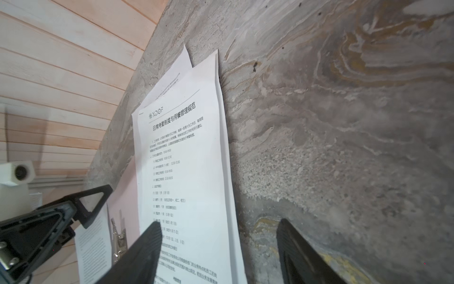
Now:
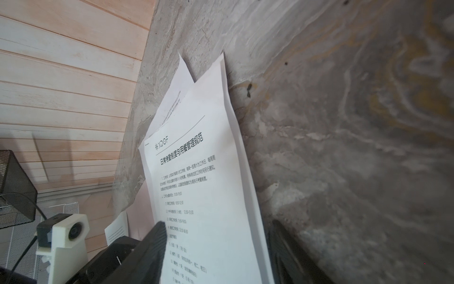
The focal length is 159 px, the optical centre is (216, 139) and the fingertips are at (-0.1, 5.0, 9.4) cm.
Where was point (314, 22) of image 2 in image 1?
[302, 23]
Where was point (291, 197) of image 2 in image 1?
[282, 133]
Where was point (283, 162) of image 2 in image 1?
[277, 111]
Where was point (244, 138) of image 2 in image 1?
[249, 101]
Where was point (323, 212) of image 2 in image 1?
[302, 136]
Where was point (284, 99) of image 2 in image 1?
[280, 70]
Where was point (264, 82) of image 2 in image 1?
[267, 60]
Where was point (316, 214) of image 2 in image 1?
[298, 139]
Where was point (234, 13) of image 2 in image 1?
[246, 14]
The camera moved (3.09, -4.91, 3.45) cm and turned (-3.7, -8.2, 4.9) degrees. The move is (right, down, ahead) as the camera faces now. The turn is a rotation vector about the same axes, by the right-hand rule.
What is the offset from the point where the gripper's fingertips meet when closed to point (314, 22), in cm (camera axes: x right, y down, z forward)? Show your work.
Match in image 1: (302, 23)
Lens distortion: small, but non-square pixels can throw off triangulation
Estimated depth ≈ 8.0 cm
Right of the camera ≈ 5.0 cm
Down from the camera ≈ -5.5 cm
From the fingertips = (right, down, depth) - fingertips = (5.0, -5.5, 8.0) - (-0.1, 5.0, 9.4) = (5.1, -10.5, -1.4) cm
Would closing now pinch that exact spot? no
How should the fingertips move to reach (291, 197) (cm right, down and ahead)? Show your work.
Match in image 1: (282, 133)
Lens distortion: small
Without the rotation = (282, 133) rotated by (3.7, 8.2, -4.9) degrees = (310, 115)
Disparity in y = 115 - 197 = -82 px
Pixels from centre = 115 - 139 = -24 px
Depth = (focal length × move down - pixels from centre × move ahead) / disparity = (159 × (-4.91) - (-24) × 3.45) / (-82) = (-780.69 - (-82.8)) / (-82) = -697.89 / (-82) = 8.5 cm
Right of the camera ≈ 4.1 cm
Down from the camera ≈ 2.9 cm
From the fingertips = (right, down, depth) - fingertips = (4.1, 2.9, 8.5) - (-0.1, 5.0, 9.4) = (4.2, -2.1, -0.9) cm
Would closing now pinch that exact spot? no
